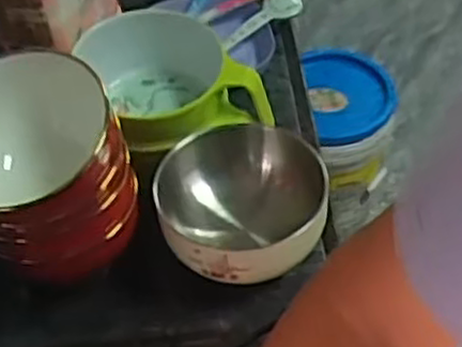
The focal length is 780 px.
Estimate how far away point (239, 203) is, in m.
0.56
